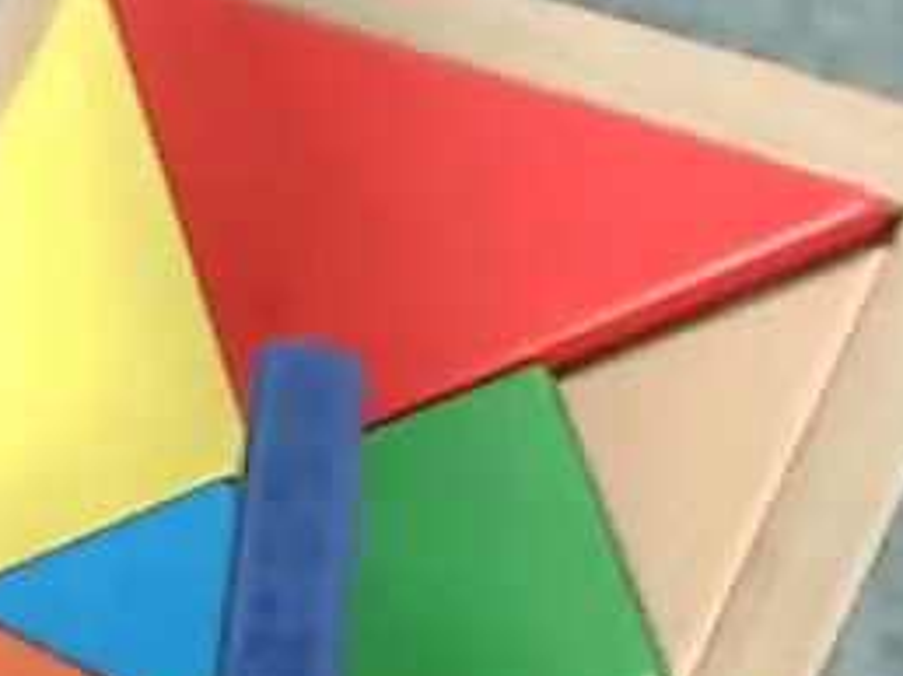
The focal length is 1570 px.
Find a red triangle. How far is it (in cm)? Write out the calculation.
Position in the image: (418, 208)
Edge pixels: (397, 410), (500, 79)
Apparent size = sqrt((500 - 397)**2 + (410 - 79)**2) = 347 px
Actual size ~ 3.7 cm
Distance from the camera = focal length * actual size / apparent size = 1570 * 3.7 / 347 = 16.7 cm
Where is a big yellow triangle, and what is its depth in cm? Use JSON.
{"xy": [43, 401], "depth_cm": 17.7}
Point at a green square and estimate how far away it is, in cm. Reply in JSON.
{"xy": [495, 611], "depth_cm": 15.6}
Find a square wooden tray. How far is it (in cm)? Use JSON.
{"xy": [750, 436], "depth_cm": 15.3}
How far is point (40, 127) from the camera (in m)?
0.185
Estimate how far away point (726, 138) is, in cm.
16.0
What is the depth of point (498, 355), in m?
0.161
